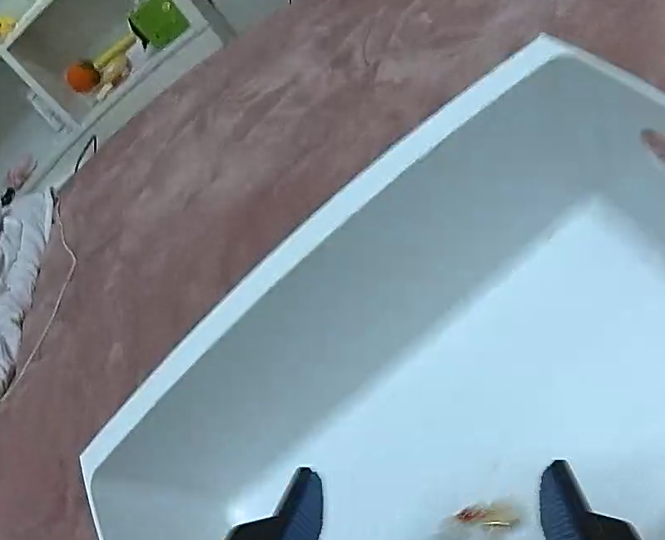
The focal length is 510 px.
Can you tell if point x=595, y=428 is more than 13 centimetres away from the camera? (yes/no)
Yes.
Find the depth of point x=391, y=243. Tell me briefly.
Around 21.2 centimetres.
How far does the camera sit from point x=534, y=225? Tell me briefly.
Depth: 24.6 centimetres.
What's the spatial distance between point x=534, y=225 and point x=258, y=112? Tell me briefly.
Straight line: 45.7 centimetres.
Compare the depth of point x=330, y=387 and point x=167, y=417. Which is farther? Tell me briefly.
I'd go with point x=330, y=387.
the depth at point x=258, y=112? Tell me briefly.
62.0 centimetres or so.
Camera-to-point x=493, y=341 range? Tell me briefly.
That's 24.3 centimetres.
